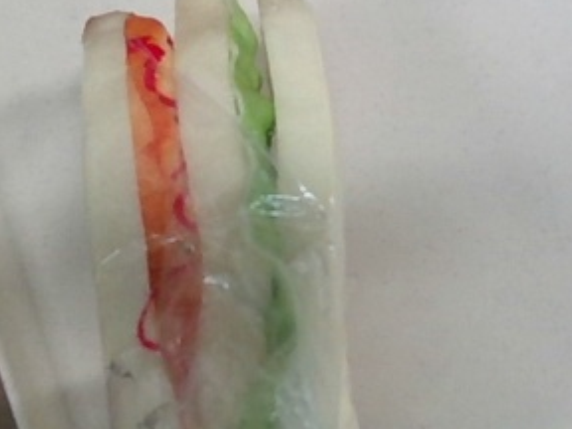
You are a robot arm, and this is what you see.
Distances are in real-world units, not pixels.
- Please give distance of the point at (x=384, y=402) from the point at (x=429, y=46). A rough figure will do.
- about 0.11 m
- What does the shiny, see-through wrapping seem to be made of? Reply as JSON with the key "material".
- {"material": "plastic"}
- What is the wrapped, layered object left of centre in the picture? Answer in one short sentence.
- It is a sandwich.
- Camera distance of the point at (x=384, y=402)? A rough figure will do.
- about 0.23 m
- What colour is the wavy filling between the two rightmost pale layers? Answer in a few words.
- Light green.
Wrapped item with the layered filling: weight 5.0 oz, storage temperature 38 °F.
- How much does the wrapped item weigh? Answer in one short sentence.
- The wrapped item weighs 5.0 oz.
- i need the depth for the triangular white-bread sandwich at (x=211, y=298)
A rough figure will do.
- about 0.11 m
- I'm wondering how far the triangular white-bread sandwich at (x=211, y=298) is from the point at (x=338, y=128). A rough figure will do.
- about 0.11 m
